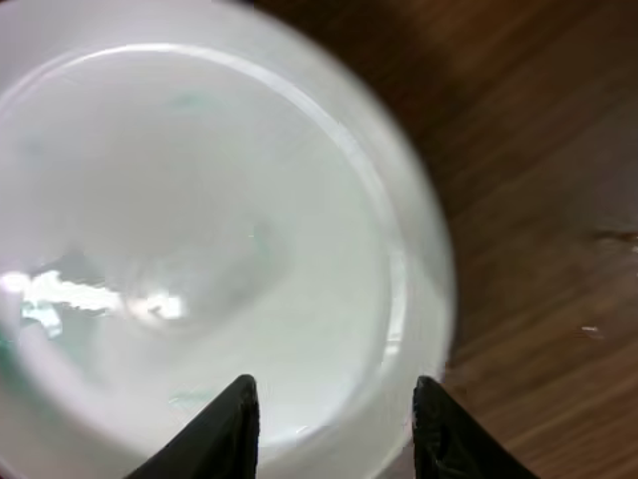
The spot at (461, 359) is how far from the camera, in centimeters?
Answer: 15.5 cm
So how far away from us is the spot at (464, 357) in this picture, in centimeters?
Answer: 15.5 cm
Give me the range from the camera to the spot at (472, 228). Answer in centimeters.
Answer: 14.1 cm
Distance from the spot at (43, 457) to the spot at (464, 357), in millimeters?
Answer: 168 mm
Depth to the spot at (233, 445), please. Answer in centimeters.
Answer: 7.5 cm
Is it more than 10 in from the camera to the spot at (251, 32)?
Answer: No
